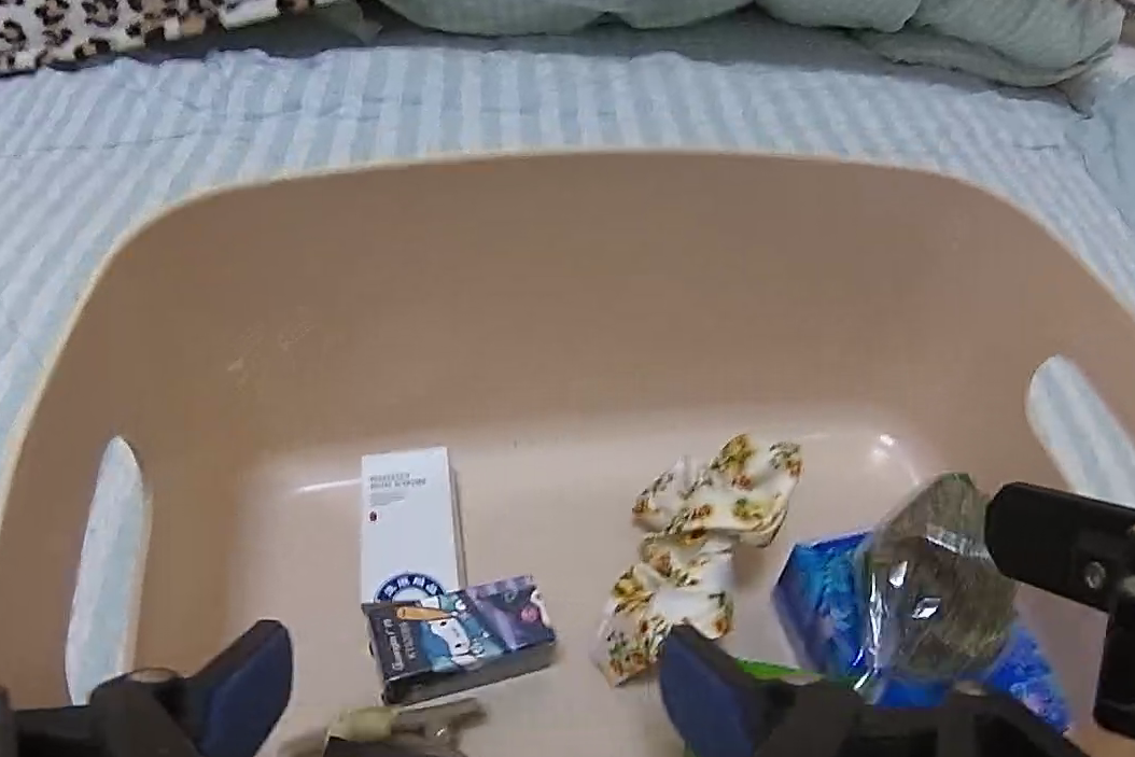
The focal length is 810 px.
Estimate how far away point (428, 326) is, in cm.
25.7
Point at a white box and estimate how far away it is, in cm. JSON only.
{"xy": [410, 521], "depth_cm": 26.2}
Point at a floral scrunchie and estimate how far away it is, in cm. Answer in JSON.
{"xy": [694, 548], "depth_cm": 23.2}
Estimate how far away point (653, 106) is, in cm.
48.2
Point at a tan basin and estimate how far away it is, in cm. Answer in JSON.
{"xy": [220, 257], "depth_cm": 22.0}
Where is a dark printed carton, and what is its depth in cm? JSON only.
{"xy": [467, 631], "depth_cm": 22.7}
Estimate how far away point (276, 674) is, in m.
0.135
